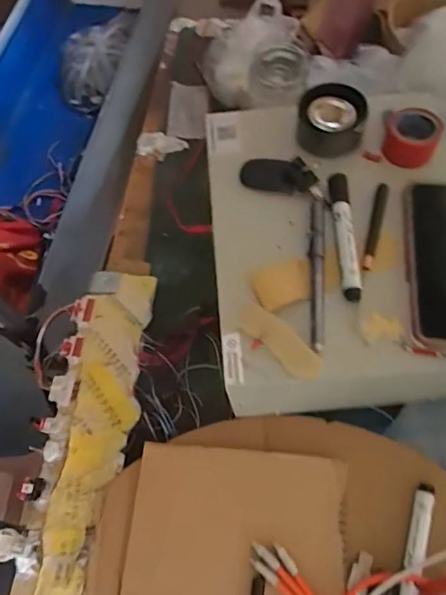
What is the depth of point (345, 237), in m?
0.43
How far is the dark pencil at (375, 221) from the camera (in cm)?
44.5
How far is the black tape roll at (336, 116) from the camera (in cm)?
49.4
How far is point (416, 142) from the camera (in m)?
0.47
